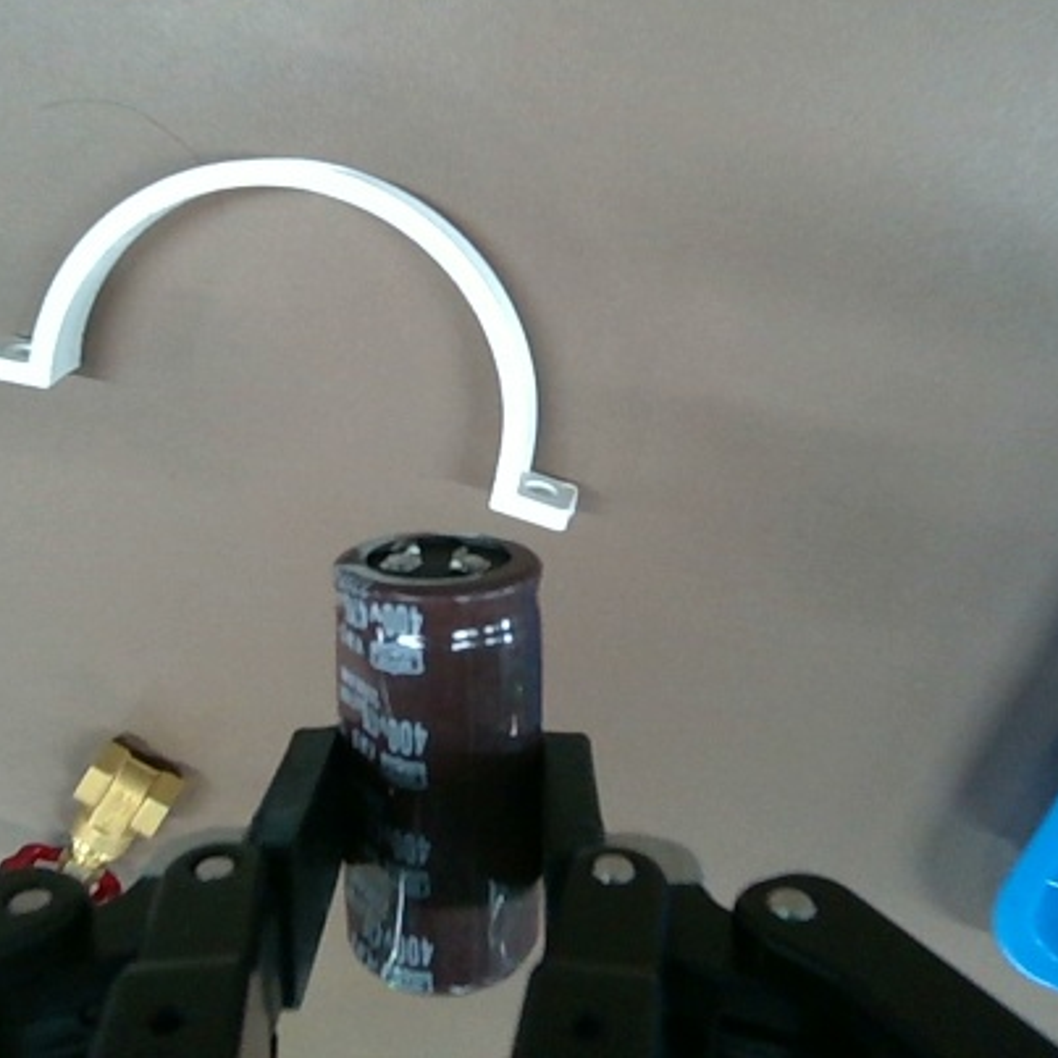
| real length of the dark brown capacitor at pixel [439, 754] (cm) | 6.4 |
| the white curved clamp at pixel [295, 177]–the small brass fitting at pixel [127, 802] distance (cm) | 24.0 |
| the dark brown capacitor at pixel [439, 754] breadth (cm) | 2.5 |
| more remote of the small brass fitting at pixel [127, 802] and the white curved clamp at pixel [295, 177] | small brass fitting |
